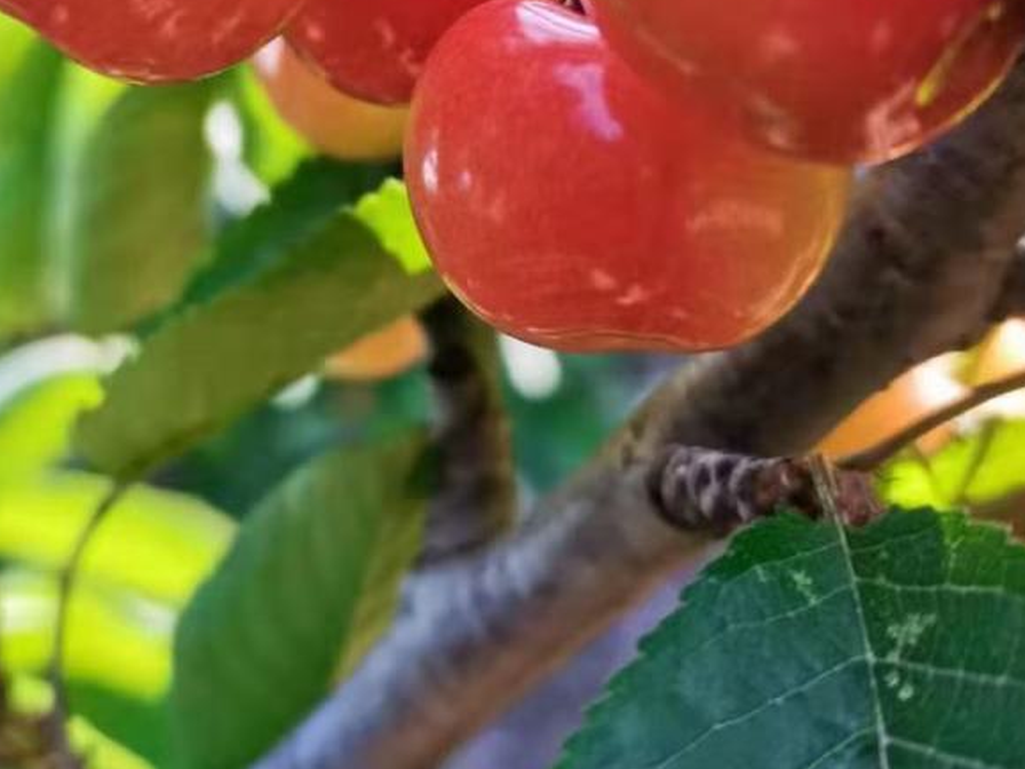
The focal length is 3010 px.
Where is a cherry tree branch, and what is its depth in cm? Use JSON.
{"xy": [617, 510], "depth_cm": 16.3}
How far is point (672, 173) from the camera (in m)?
0.120
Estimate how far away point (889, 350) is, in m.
0.154
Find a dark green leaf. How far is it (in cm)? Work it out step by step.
Pixel: (262, 334)
Endpoints: (84, 451), (413, 228)
Apparent size = √((413 - 84)² + (451 - 228)²) = 397 px
True size ≈ 2.3 cm
Depth = focal length · true size / apparent size = 3010 · 2.3 / 397 = 17.4 cm
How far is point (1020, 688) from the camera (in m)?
0.126
